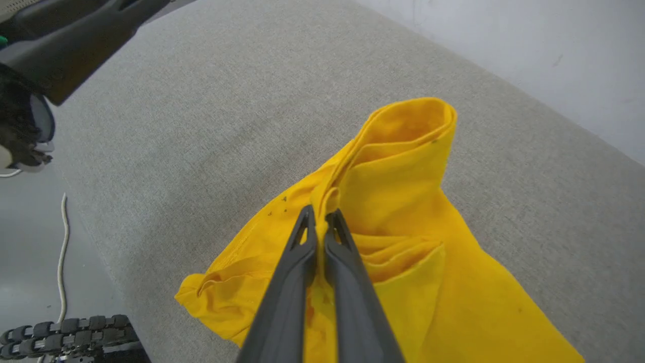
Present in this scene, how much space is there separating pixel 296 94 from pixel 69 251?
31.6 centimetres

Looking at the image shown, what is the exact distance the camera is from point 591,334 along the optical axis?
0.549 feet

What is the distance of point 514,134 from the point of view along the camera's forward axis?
0.258m

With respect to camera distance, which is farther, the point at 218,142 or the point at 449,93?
the point at 449,93

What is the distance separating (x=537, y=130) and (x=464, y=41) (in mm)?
262

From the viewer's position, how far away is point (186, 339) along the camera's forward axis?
0.188 metres

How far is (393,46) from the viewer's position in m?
0.338

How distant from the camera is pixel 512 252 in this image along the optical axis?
19.6 cm

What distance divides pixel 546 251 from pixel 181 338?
0.984 feet

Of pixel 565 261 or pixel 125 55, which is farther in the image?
pixel 125 55

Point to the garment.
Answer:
(403, 191)

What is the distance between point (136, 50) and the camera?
0.352 meters

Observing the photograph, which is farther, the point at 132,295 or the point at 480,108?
the point at 480,108

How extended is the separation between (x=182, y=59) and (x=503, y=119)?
0.395 meters

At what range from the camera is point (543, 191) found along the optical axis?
223 millimetres

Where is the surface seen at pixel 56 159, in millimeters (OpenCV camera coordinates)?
(-303, -23, 272)

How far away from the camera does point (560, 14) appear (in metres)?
0.319

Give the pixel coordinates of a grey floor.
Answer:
(29,242)

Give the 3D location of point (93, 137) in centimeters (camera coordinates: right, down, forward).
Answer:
(-26.3, -4.8, 28.0)
